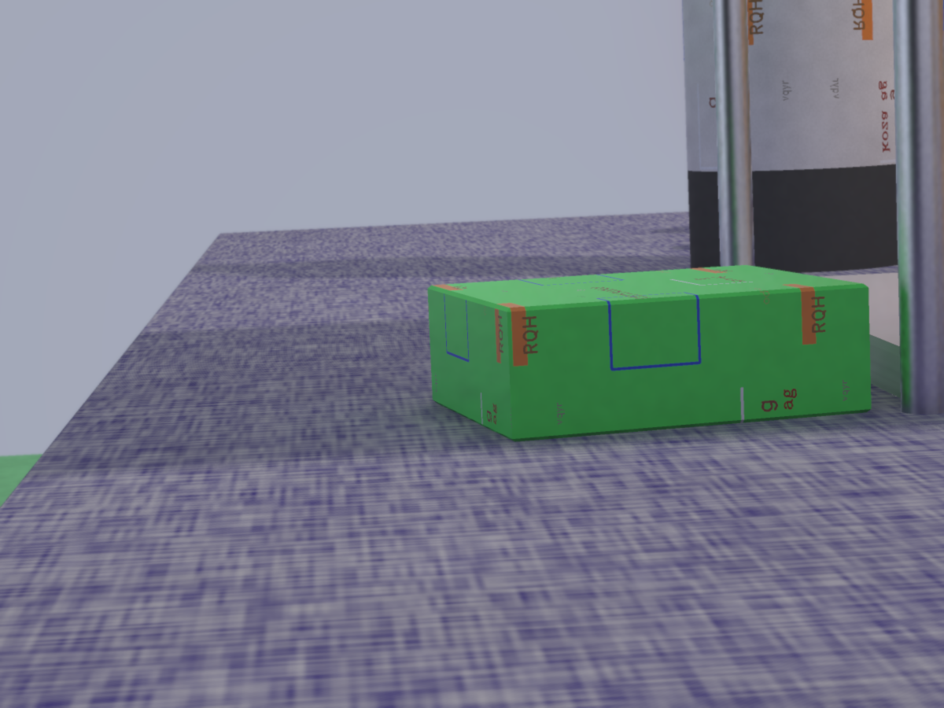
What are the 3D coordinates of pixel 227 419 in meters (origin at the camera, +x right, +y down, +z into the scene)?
(-0.057, 0.015, 0.514)

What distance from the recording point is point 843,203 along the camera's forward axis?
85.2 centimetres

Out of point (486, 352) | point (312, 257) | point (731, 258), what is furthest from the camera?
point (312, 257)

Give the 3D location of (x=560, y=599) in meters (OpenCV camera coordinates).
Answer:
(0.013, 0.035, 0.315)

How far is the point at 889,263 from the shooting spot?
0.866m

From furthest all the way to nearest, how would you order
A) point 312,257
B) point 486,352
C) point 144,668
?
1. point 312,257
2. point 486,352
3. point 144,668

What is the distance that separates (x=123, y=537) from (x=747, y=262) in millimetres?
349

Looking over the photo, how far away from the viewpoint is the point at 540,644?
0.949 feet

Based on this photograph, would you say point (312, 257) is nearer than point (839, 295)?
No

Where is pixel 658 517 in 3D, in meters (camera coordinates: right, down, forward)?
(0.032, 0.028, 0.373)

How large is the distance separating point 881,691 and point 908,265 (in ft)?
0.743

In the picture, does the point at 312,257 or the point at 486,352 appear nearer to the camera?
the point at 486,352

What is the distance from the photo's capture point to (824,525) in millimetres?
360

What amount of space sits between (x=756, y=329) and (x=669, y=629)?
18.6 cm

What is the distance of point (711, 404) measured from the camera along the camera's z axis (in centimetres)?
47.1

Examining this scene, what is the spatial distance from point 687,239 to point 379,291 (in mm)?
267

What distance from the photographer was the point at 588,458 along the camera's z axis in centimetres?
43.7

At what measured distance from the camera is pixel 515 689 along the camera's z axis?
0.879 ft

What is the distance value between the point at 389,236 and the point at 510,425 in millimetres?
753

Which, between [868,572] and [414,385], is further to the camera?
[414,385]

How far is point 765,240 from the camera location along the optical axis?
856mm

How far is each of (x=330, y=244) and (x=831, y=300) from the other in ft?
2.306

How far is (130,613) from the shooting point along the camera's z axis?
31.8 centimetres
